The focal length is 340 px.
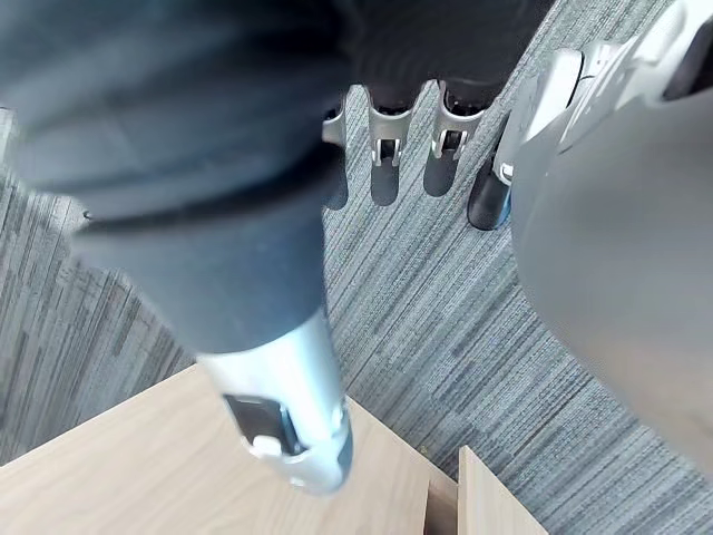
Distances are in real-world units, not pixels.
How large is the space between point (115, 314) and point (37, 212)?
0.324m

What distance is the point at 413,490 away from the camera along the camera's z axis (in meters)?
0.559

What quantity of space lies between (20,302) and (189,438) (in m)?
0.834

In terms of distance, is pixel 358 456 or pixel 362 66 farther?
pixel 358 456

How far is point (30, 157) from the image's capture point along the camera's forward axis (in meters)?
0.043

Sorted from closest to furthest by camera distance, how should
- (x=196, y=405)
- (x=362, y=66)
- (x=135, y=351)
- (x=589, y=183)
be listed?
(x=362, y=66) → (x=589, y=183) → (x=196, y=405) → (x=135, y=351)

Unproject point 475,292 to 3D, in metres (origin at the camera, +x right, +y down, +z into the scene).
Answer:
(0.226, 0.022, 0.586)

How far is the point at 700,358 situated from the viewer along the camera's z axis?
74 mm

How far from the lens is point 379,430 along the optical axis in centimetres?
65.0

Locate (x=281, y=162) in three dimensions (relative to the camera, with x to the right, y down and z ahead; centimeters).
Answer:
(-0.9, -1.7, 4.9)

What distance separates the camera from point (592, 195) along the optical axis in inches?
4.01

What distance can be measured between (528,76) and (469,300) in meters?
0.355

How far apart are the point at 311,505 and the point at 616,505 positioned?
0.540m

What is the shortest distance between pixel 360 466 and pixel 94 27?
0.602 m

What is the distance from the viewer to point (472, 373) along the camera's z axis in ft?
2.010

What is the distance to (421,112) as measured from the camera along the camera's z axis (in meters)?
0.559

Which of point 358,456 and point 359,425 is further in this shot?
point 359,425

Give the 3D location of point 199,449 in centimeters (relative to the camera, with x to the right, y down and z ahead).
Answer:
(-17.7, 20.8, 41.6)

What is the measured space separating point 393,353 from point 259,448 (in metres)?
0.609

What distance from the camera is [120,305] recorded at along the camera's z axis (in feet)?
2.635

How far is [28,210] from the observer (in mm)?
840

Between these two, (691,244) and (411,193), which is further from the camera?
(411,193)

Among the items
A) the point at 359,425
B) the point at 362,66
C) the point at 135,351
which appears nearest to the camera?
the point at 362,66
